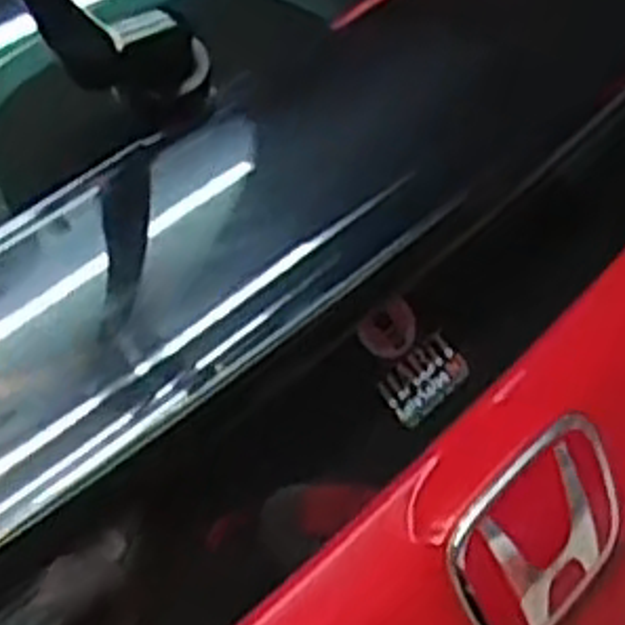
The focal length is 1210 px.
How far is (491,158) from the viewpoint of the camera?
65.2cm

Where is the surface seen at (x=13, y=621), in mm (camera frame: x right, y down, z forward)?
(-182, 188, 765)

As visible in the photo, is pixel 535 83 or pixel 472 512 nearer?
pixel 472 512

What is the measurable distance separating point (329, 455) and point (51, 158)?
0.847 feet

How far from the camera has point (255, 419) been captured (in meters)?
0.729

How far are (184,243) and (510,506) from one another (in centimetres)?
23.8

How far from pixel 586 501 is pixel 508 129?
0.209m

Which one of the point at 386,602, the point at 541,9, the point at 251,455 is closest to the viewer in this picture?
the point at 386,602

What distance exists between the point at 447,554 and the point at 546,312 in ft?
0.807

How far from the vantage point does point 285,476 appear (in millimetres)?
751

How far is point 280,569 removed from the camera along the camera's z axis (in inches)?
30.90

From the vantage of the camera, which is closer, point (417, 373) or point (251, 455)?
point (417, 373)

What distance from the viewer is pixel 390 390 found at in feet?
1.771

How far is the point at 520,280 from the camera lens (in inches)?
27.99

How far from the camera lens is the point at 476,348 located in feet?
2.450

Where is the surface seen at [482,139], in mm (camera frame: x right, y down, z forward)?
(92, -93, 644)

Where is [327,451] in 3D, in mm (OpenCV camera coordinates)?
(9, 84, 741)

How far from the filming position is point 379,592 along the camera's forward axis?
513mm

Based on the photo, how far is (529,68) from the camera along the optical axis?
0.651 m

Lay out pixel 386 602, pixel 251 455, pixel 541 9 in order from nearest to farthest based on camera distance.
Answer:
pixel 386 602, pixel 541 9, pixel 251 455

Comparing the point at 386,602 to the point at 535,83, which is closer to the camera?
the point at 386,602

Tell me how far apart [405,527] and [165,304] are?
0.731 ft

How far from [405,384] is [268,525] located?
26.0 cm
